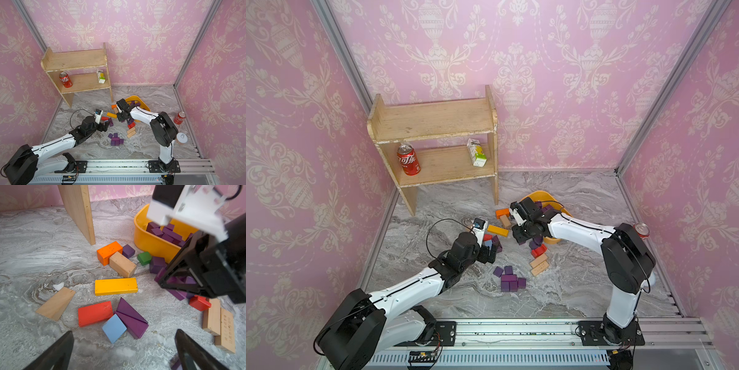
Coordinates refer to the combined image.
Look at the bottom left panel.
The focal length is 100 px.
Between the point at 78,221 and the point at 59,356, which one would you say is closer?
the point at 59,356

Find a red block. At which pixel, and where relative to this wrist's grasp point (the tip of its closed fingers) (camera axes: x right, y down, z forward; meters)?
[95,313], offset (-0.052, 0.011, 0.094)

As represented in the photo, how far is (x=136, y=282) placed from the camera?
9.04 inches

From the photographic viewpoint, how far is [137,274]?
10.26 inches

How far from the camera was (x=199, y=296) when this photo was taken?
0.212 metres

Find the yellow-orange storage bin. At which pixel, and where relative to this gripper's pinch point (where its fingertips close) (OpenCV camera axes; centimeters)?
[151, 244], offset (7.0, -12.7, 16.4)

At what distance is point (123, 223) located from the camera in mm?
362

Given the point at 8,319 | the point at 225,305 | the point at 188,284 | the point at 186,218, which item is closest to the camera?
the point at 186,218

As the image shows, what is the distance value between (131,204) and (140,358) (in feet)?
1.607

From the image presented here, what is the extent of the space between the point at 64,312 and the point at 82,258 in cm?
12.8

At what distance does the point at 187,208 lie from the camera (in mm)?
113

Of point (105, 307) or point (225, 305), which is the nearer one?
point (105, 307)

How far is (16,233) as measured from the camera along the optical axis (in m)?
0.288

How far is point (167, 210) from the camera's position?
116mm

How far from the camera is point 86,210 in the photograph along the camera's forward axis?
218 millimetres

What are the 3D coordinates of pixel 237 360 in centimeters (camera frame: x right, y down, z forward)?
(20.8, 14.1, 18.7)

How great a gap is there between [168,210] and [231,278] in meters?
0.090

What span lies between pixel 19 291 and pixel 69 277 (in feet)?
0.304

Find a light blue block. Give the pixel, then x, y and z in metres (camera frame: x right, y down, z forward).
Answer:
(114, 328), at (-0.014, 0.076, 0.167)

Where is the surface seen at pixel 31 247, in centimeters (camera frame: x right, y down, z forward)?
(-23.4, -7.2, 26.8)
